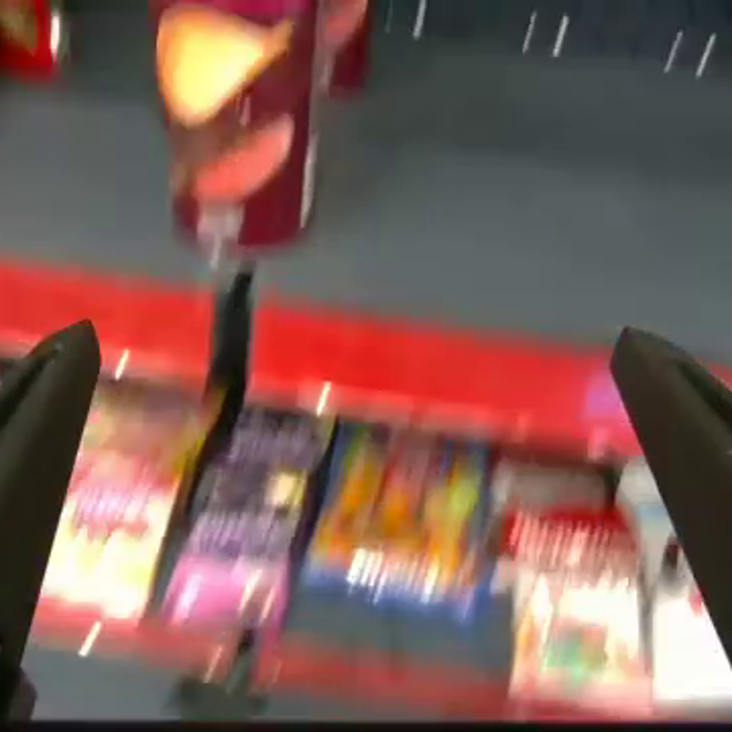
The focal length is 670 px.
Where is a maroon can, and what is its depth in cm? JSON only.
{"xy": [236, 43], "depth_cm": 23.5}
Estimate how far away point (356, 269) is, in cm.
30.0
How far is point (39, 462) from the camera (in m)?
0.097
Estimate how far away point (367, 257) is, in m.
0.306
